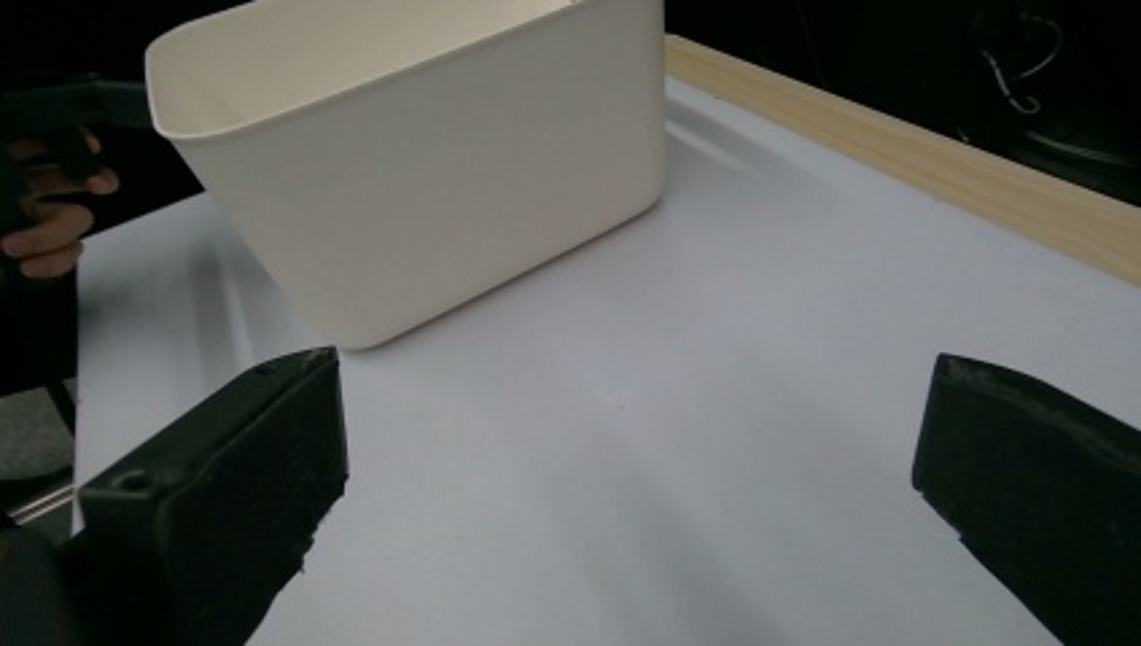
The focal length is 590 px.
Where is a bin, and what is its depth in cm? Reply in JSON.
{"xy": [418, 162], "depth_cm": 27.7}
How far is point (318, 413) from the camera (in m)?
0.08
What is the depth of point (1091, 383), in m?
0.25
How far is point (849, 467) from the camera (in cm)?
24.7
